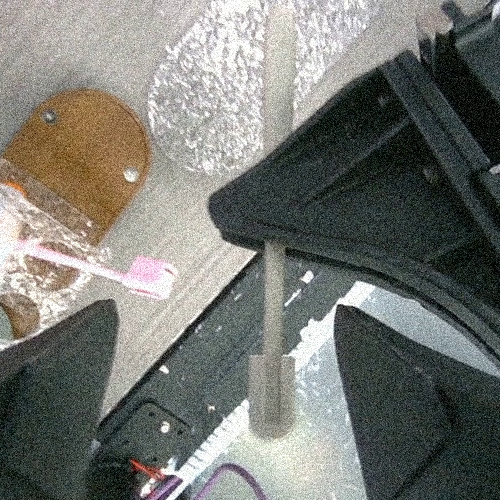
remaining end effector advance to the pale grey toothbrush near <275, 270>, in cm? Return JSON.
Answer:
{"estimate_cm": 1.8}
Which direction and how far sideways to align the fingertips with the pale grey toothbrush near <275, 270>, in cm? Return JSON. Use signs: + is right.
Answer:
{"right_cm": 1.9}
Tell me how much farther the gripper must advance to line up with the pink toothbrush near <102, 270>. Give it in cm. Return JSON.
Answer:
{"estimate_cm": 9.8}
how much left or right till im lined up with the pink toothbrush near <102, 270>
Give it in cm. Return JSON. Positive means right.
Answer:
{"right_cm": -8.1}
